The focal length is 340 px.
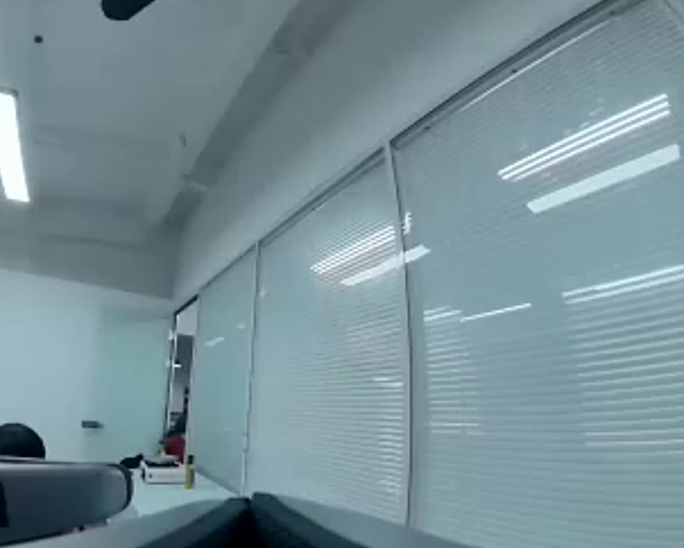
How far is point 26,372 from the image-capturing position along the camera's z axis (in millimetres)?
2240

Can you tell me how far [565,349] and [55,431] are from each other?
370.0cm

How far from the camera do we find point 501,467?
2.617 ft

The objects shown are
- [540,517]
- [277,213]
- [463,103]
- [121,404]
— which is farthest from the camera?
[121,404]

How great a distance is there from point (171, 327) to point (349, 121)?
9.440 feet

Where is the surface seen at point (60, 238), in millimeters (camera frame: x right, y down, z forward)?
(-2940, -490, 2893)

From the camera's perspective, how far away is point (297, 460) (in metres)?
1.35

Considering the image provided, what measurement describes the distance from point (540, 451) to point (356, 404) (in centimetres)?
63.9

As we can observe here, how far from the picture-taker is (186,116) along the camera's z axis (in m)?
2.41

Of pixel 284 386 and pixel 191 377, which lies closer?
pixel 284 386

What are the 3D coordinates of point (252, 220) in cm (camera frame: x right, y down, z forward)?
(-58.8, -36.9, 227.3)

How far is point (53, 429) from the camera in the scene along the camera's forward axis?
223.4 cm

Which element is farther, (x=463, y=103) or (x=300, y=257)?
(x=300, y=257)

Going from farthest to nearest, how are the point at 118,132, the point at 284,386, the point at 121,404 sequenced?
the point at 121,404, the point at 118,132, the point at 284,386

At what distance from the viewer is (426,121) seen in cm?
129.9

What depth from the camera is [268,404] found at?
1.62 meters

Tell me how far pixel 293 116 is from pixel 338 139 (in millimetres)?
627

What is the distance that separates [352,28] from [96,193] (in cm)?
287.8

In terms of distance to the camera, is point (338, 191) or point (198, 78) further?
point (198, 78)

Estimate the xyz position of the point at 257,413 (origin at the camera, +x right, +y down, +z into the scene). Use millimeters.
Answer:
(-430, 739, 1683)

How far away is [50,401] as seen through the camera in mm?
2308

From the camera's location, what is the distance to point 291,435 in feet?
4.69

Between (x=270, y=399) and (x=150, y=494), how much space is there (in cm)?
81.9
